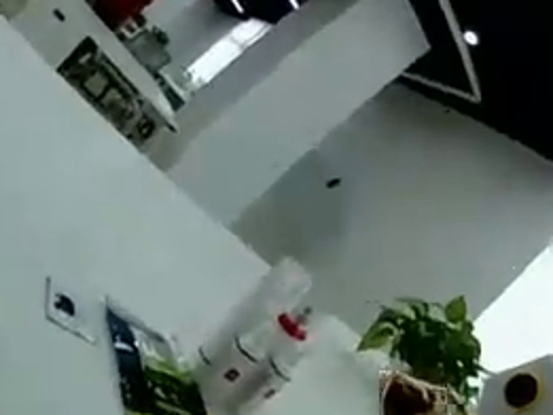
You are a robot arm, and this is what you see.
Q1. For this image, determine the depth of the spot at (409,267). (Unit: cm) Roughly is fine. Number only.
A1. 298

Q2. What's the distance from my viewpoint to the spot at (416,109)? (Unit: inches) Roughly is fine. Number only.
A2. 151

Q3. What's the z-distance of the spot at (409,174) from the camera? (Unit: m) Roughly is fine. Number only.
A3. 3.44

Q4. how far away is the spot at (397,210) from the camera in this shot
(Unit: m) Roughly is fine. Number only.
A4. 3.30

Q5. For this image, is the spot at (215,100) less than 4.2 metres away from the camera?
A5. Yes

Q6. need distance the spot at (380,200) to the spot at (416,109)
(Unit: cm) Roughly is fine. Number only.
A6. 102

